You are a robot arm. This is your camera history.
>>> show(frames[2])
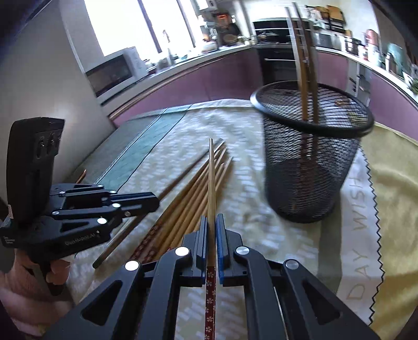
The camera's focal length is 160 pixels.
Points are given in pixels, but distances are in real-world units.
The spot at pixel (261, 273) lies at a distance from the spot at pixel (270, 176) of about 0.08 m.
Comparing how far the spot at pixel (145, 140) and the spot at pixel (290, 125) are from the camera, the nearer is the spot at pixel (290, 125).
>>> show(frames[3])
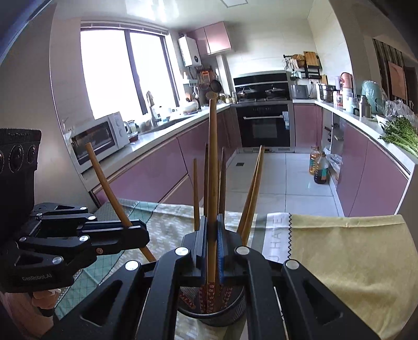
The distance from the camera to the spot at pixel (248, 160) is 2.21 m.
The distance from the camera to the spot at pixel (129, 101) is 1.42 m.
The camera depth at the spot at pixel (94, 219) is 0.10 m.
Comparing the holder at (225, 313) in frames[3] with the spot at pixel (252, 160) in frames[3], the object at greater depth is the spot at pixel (252, 160) in frames[3].
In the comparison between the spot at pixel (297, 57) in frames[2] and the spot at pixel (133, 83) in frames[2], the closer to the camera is the spot at pixel (297, 57) in frames[2].
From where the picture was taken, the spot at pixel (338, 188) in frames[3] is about 1.09 m away.
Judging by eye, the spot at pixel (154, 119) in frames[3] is 1.50 m from the camera.
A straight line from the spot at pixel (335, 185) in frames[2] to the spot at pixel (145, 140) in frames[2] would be 0.33 m long.
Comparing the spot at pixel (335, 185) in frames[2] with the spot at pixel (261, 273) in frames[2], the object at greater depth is the spot at pixel (335, 185) in frames[2].
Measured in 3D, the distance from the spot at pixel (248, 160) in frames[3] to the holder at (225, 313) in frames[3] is 2.21 m.
